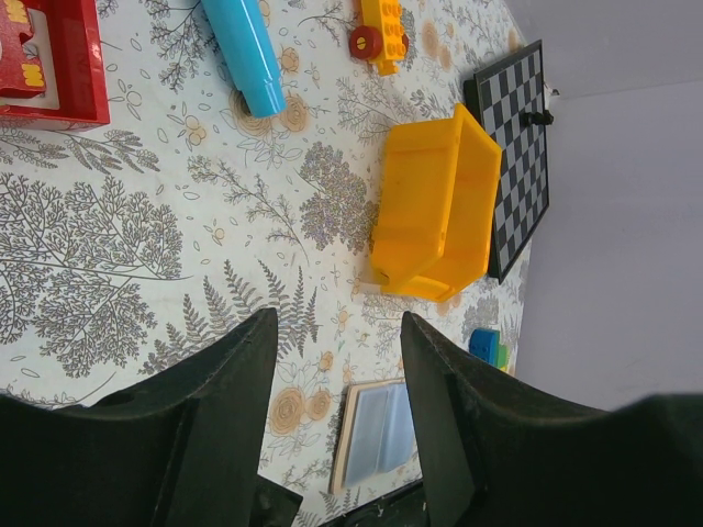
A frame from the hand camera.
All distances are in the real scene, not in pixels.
Input: Between the point at (90,484) and the point at (287,199), how far is it?
Output: 300 millimeters
Input: Please tell me the depth of the point at (23,198) as seen from the camera.
Output: 202 millimeters
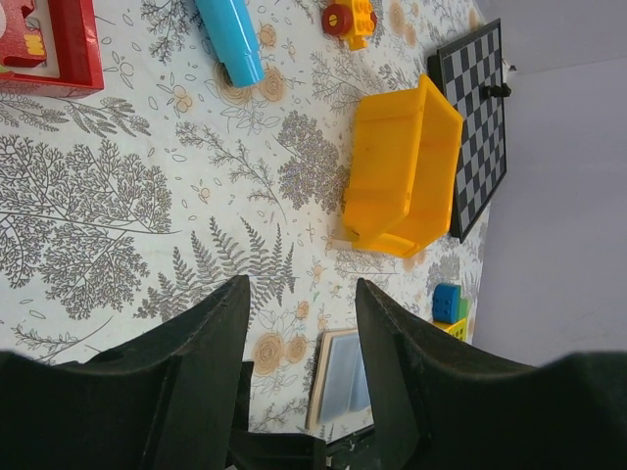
Input: Between the point at (264,171) and the point at (229,212), how far is it?
Output: 50 millimeters
Input: Please tell me the depth of the point at (524,248) as seen from the camera.
Output: 831 millimeters
